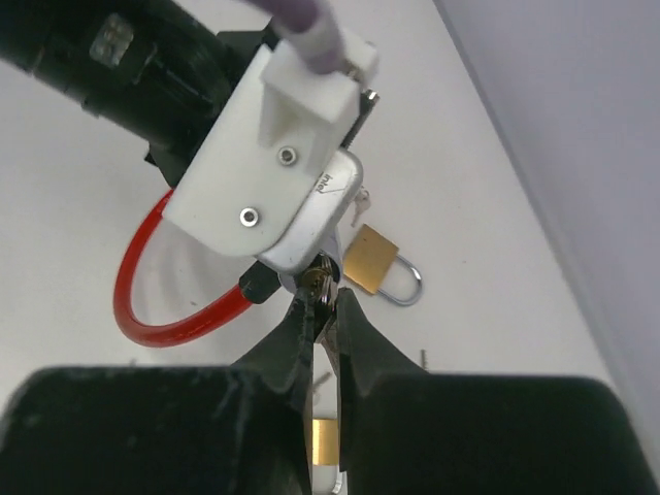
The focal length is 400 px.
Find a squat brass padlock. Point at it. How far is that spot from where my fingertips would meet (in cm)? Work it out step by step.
Where the fingertips would meet: pixel (327, 298), depth: about 14.9 cm
Squat brass padlock: pixel (372, 253), depth: about 44.5 cm
Ahead = object depth - fingertip depth = 44.5 - 14.9 = 29.6 cm
Right of the fingertips: about 4.7 cm
Down from the fingertips: about -1.5 cm
Distance = sqrt(ahead^2 + right^2 + down^2) = sqrt(29.6^2 + 4.7^2 + (-1.5)^2) = 30.0 cm
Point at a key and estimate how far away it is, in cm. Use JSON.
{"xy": [365, 205], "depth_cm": 47.9}
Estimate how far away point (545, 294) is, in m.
0.524
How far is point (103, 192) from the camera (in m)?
0.393
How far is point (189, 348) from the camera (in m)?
0.374
